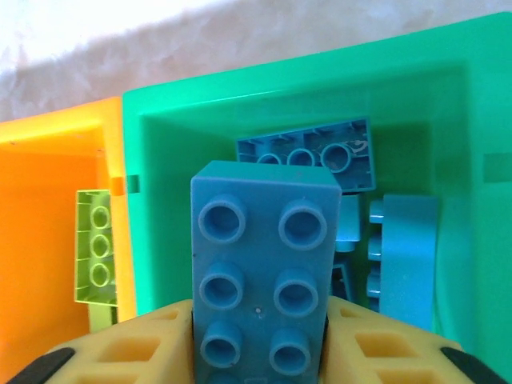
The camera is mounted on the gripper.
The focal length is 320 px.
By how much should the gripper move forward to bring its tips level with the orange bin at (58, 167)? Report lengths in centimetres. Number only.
12.6

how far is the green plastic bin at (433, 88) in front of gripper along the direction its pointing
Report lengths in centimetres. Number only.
2.9

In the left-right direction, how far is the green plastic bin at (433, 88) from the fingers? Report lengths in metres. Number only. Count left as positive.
-0.052

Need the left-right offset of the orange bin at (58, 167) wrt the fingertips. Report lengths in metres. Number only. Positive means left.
+0.131

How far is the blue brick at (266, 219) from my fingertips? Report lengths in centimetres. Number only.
4.0

